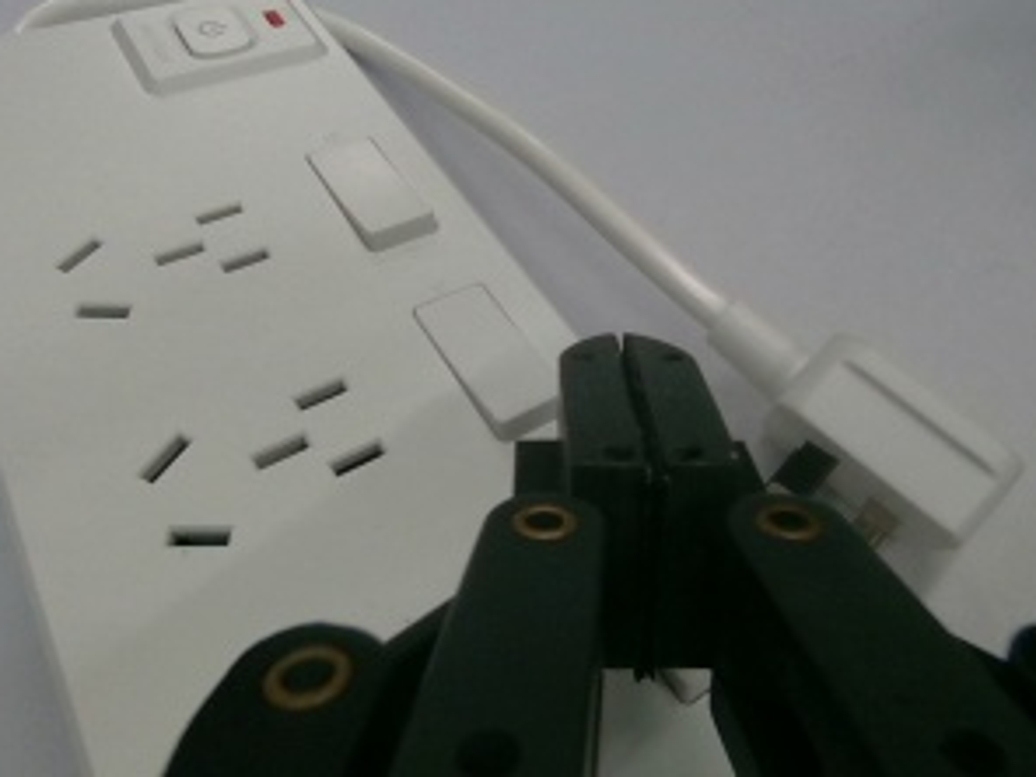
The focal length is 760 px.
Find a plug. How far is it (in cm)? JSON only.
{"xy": [925, 470], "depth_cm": 11.4}
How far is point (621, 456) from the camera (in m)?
0.08
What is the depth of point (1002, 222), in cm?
20.3
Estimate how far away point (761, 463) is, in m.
0.15
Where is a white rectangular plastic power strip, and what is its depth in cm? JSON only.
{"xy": [267, 337], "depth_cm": 12.2}
